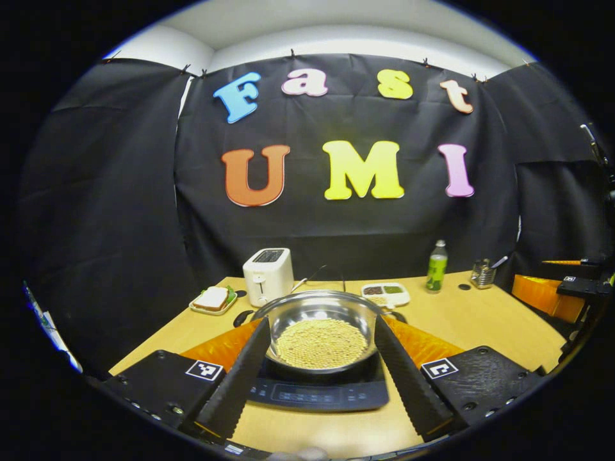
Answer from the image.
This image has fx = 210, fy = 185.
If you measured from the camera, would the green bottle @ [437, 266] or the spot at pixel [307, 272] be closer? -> The green bottle @ [437, 266] is the nearer one.
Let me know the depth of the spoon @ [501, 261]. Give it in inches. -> It's about 18.2 in away.
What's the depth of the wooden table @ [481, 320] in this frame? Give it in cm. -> Roughly 34.3 cm from the viewpoint.
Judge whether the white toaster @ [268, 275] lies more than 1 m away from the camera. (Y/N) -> N
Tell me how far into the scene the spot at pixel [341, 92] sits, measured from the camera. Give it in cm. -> Close to 72.7 cm.
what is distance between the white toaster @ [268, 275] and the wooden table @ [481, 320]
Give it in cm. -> Roughly 62.6 cm in a straight line.
